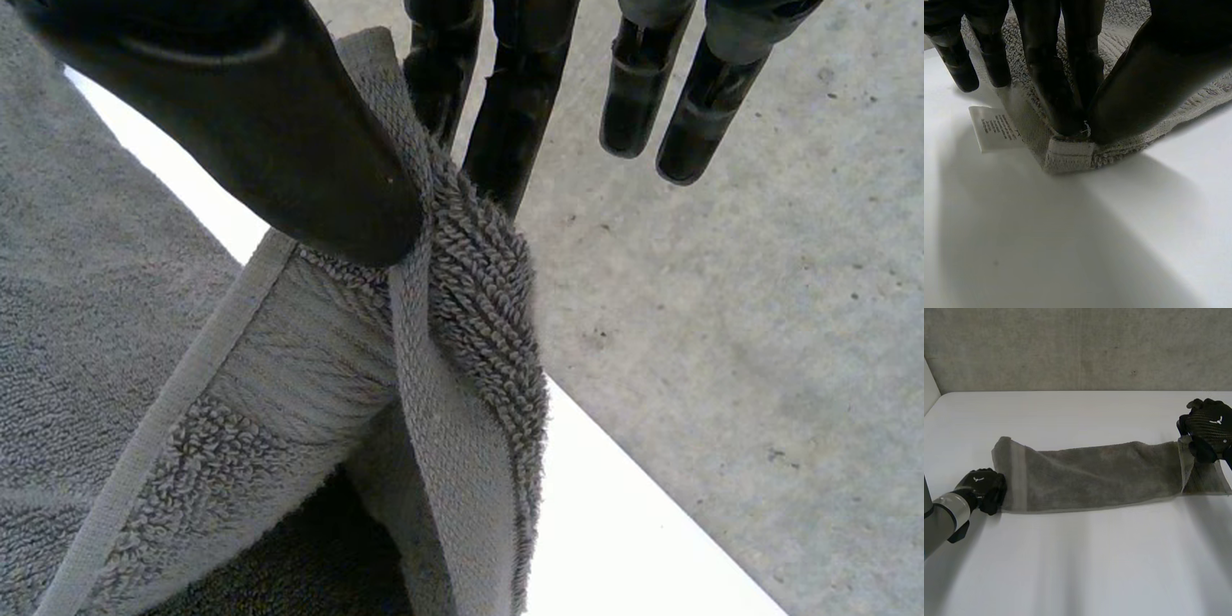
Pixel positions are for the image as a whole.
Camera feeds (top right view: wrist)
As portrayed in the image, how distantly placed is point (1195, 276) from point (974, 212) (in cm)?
9.0

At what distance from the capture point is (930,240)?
0.101 m

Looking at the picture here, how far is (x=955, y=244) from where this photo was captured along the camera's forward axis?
98mm

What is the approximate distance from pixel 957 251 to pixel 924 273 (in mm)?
13

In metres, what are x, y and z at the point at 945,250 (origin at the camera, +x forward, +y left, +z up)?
(0.097, 0.052, -0.037)

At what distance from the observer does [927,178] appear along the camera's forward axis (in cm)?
13.1

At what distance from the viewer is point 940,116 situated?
0.613 feet

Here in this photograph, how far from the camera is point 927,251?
97 mm

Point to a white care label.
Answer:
(991, 129)

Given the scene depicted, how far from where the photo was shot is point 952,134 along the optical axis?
6.41 inches

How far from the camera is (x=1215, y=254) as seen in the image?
86mm

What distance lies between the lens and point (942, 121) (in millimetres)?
180

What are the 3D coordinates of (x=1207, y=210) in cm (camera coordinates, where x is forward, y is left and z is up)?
(10.0, -5.1, -2.3)
